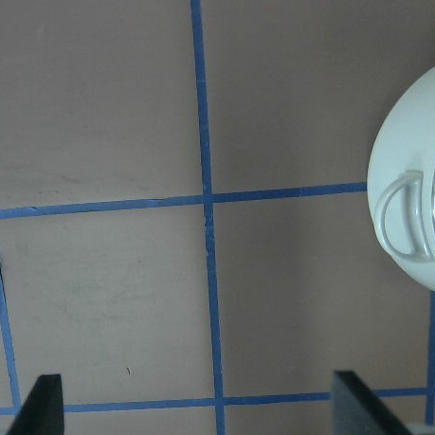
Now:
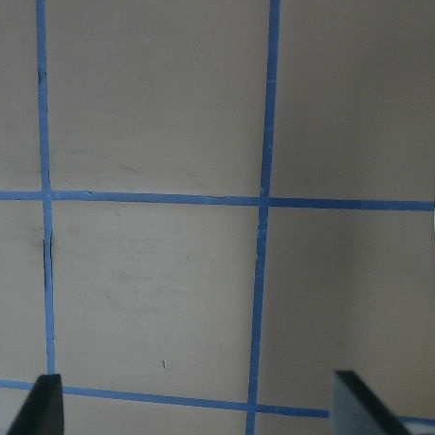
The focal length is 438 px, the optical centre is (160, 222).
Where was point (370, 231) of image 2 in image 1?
[311, 217]
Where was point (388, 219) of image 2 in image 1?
[326, 203]
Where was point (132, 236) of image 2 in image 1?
[81, 247]
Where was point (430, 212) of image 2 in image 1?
[364, 193]
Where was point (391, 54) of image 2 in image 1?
[311, 45]
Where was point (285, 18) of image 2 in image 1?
[207, 18]
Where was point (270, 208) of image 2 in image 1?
[215, 205]
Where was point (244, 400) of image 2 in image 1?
[211, 395]
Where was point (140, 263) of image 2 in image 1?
[93, 273]
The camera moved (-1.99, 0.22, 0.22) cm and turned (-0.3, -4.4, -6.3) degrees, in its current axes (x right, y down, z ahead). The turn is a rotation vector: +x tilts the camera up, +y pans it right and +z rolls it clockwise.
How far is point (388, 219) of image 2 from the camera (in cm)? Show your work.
Same point in image 1: (326, 203)
Lens distortion: small
Without the rotation = (326, 203) rotated by (0.3, 4.4, 6.3) degrees = (367, 221)
Parallax in x = 367 - 388 = -21 px
Pixels from centre = 367 - 160 = 207 px
Depth = (focal length * move right - pixels from centre * move ahead) / parallax = (438 * (-1.99) - 207 * 0.22) / (-21) = (-871.62 - 45.54) / (-21) = -917.16 / (-21) = 43.7 cm
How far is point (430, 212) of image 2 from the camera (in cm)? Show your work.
Same point in image 1: (364, 193)
Lens distortion: small
Without the rotation = (364, 193) rotated by (0.3, 4.4, 6.3) degrees = (409, 215)
Parallax in x = 409 - 430 = -21 px
Pixels from centre = 409 - 160 = 249 px
Depth = (focal length * move right - pixels from centre * move ahead) / parallax = (438 * (-1.99) - 249 * 0.22) / (-21) = (-871.62 - 54.78) / (-21) = -926.4 / (-21) = 44.1 cm
